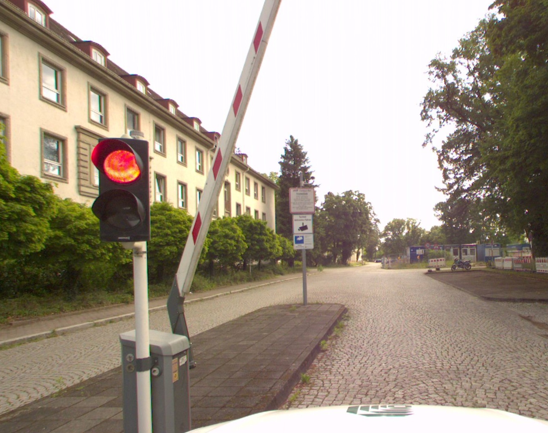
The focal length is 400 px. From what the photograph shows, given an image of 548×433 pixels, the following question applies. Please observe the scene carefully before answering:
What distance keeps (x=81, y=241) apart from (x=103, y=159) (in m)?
13.6

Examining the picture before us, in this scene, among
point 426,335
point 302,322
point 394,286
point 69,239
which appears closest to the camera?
point 426,335

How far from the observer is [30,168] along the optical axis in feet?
69.4

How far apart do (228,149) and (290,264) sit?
52111 mm

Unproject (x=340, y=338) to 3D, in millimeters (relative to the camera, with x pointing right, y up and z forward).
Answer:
(1309, -2322, 7464)

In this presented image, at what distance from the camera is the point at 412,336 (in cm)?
731

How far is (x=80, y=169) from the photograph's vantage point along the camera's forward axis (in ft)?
78.1

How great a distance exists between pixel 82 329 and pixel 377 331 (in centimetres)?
861

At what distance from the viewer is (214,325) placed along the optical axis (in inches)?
402

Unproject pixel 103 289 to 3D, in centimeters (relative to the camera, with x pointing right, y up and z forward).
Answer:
(-707, -328, 1961)

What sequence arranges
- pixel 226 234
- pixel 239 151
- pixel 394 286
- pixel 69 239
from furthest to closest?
1. pixel 226 234
2. pixel 394 286
3. pixel 69 239
4. pixel 239 151

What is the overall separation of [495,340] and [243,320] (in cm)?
554

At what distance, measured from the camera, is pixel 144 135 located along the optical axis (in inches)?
113

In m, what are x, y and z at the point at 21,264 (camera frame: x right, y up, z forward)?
(-9.37, -1.99, 18.39)

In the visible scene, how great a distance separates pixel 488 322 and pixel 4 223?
39.8 feet

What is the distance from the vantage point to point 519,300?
12.3 metres

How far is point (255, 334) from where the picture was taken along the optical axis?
25.3 feet

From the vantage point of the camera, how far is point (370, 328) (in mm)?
8505

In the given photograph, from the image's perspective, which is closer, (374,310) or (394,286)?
(374,310)

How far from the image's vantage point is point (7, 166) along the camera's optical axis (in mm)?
12680

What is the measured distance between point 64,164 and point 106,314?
10948 millimetres

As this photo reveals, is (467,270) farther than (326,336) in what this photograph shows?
Yes

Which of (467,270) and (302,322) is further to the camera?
(467,270)
